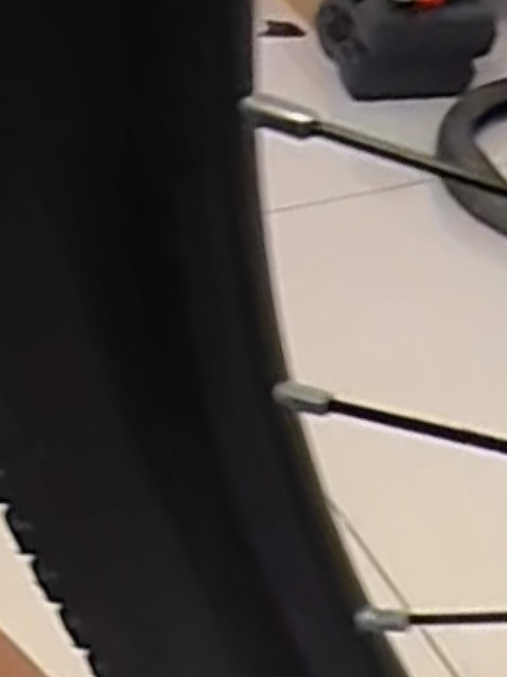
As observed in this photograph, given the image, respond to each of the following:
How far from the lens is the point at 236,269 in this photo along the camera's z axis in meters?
0.169

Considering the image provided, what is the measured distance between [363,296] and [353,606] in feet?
3.142

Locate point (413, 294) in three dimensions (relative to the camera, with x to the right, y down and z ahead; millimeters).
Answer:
(163, -44, 1129)

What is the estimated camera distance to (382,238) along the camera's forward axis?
3.740 ft

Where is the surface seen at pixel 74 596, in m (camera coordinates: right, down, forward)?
(-0.032, 0.046, 0.199)

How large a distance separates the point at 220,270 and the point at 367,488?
713mm

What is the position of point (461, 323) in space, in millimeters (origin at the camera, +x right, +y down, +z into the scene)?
(212, -15, 1124)

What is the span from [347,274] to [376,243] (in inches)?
1.72

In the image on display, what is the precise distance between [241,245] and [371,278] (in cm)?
97.4

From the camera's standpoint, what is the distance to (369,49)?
57.12 inches

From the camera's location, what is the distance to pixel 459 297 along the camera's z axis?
3.698 ft

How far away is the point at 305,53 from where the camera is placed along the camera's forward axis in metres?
1.576

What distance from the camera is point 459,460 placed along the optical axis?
33.85 inches

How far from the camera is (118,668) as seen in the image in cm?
20.6

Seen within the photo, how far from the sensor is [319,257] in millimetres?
1162

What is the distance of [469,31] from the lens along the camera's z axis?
56.35 inches

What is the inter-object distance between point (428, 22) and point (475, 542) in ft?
2.583

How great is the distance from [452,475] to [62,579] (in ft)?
2.279
